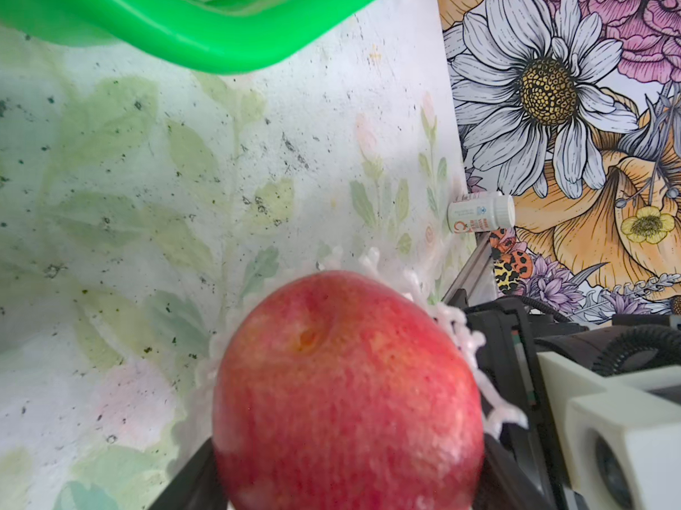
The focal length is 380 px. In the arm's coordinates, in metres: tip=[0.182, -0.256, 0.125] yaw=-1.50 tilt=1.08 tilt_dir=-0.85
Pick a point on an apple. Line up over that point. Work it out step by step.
Apple: at (348, 441)
Going straight down, the gripper lands at: (120, 388)
Error right in the image ≈ -0.022 m, ignoring height (the point only appears right of the landing spot because of the viewpoint)
Error up in the image ≈ 0.014 m, ignoring height (the point only appears below the landing spot because of the viewpoint)
Image right, in the arm's axes = (cos(yaw), sin(yaw)) = (cos(-1.50), sin(-1.50)) = (0.071, -0.997)
Image up, in the arm's axes = (-sin(yaw), cos(yaw)) = (0.997, 0.071)
Move = error right × image right + error up × image up = -0.022 × (0.071, -0.997) + 0.014 × (0.997, 0.071) = (0.012, 0.023) m
New position = tip + move = (0.182, -0.256) + (0.012, 0.023) = (0.194, -0.233) m
Length of the move = √(0.012² + 0.023²) = 0.026 m
Lined up to begin with (within 0.02 m)? 0.026 ≥ 0.02, so no
